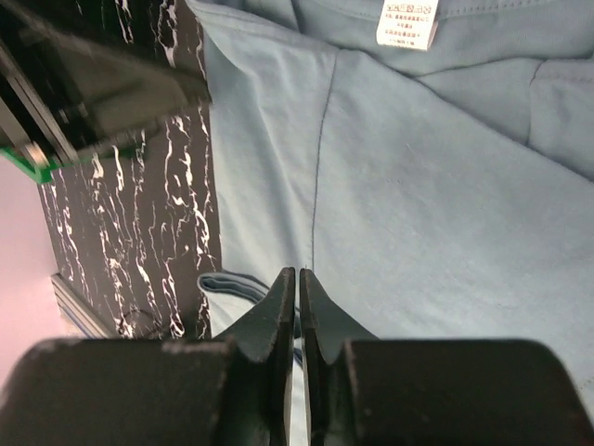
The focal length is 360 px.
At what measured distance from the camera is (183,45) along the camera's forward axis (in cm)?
26.8

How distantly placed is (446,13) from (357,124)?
0.065m

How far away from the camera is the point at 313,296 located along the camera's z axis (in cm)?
10.7

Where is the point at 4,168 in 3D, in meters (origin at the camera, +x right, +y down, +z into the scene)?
(-0.478, -0.094, 0.579)

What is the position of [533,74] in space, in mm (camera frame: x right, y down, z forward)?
(93, -61, 144)

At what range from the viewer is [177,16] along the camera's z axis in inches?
10.28

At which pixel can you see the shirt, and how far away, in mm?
(417, 185), 189 mm

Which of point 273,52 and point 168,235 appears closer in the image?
point 273,52

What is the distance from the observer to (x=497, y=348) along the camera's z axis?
0.034m

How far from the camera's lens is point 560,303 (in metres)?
0.164

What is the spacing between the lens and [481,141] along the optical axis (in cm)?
16.4

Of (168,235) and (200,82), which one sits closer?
(200,82)

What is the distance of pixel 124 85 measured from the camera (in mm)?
200

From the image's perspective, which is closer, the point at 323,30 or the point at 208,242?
the point at 323,30

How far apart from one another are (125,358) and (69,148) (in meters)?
0.207

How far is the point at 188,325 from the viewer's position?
40.9 cm

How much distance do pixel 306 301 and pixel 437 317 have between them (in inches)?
5.16

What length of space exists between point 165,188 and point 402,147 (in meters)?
0.240
